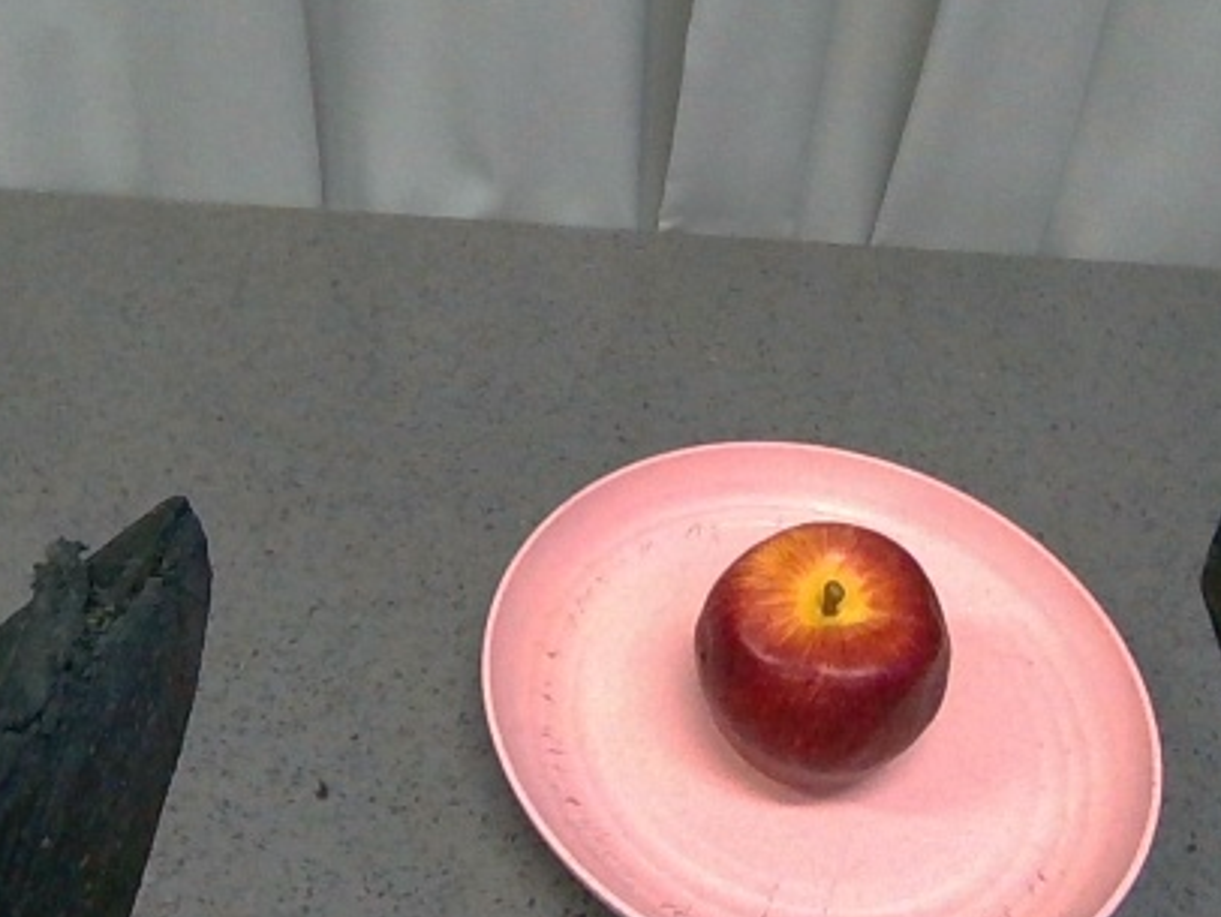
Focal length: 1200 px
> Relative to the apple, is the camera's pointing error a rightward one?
No.
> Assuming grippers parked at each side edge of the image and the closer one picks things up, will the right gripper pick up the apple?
Yes.
